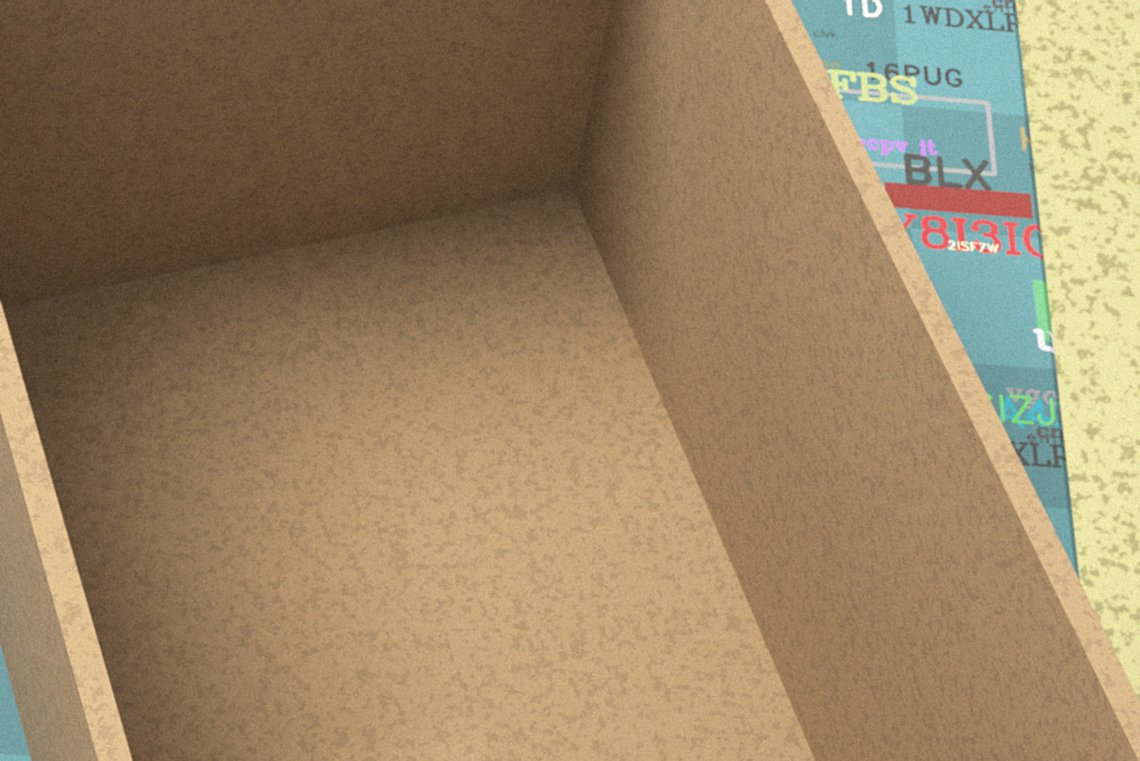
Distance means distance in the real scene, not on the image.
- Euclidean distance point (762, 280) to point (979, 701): 127 mm
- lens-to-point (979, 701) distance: 603 mm
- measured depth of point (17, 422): 545 mm
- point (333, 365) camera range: 762 mm
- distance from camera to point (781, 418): 681 mm
